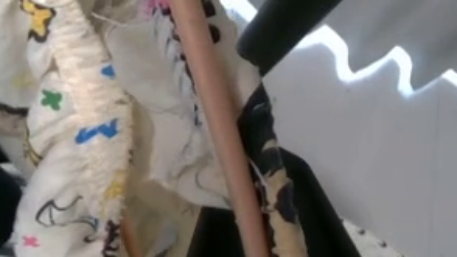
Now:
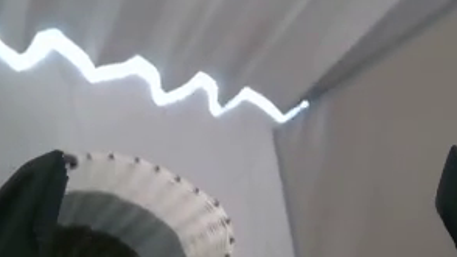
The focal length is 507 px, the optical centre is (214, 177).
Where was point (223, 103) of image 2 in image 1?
[417, 84]
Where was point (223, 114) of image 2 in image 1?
[414, 96]
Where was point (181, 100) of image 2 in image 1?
[368, 76]
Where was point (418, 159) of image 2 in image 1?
out of view
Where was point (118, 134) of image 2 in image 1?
[294, 118]
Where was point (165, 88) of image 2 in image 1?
[354, 65]
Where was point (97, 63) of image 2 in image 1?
hidden
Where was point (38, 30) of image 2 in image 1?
out of view
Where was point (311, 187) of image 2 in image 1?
out of view
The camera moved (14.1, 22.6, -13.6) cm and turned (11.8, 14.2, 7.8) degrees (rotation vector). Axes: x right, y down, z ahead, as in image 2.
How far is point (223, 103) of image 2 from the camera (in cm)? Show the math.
Same point in image 1: (417, 84)
Lens distortion: small
Without the rotation = (417, 84) rotated by (-11.8, -14.2, -7.8) degrees = (273, 176)
Disparity in y = 176 − 103 = 73 px
Pixels from centre = 176 − 177 = -1 px
Depth = (focal length × move down − pixels from centre × move ahead) / disparity = (507 × 22.6 − (-1) × (-13.6)) / 73 = (11458.2 − 13.6) / 73 = 11444.6 / 73 = 156.8 cm
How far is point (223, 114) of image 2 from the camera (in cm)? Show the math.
Same point in image 1: (414, 96)
Lens distortion: small
Without the rotation = (414, 96) rotated by (-11.8, -14.2, -7.8) degrees = (273, 187)
Disparity in y = 187 − 114 = 73 px
Pixels from centre = 187 − 177 = 10 px
Depth = (focal length × move down − pixels from centre × move ahead) / disparity = (507 × 22.6 − 10 × (-13.6)) / 73 = (11458.2 − (-136)) / 73 = 11594.2 / 73 = 158.8 cm
